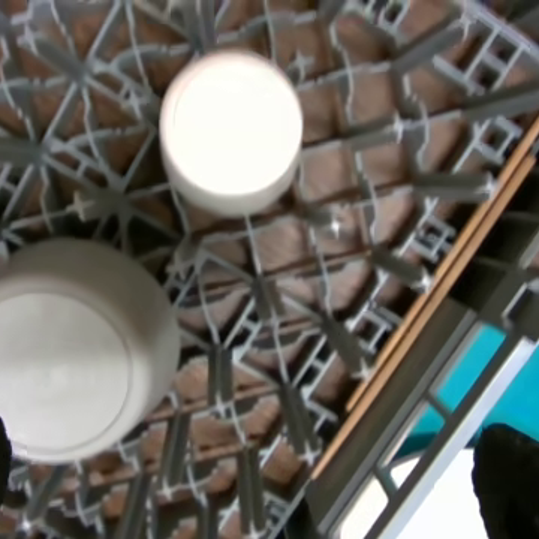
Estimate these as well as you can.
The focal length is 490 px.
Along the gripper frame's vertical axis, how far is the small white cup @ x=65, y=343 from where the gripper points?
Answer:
Down 0.057 metres.
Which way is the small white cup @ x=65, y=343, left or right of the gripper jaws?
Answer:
Left.
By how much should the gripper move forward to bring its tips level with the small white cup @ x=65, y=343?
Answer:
About 0.117 metres.
